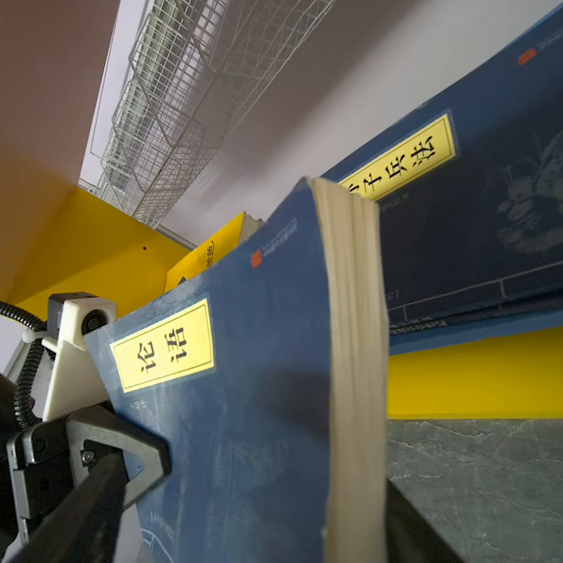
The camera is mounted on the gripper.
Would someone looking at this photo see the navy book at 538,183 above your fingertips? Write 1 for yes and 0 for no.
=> 1
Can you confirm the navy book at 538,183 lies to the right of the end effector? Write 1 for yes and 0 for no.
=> 1
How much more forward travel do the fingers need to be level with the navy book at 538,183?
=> approximately 94 millimetres
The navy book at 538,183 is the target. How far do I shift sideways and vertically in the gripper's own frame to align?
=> 142 millimetres to the right / 55 millimetres up
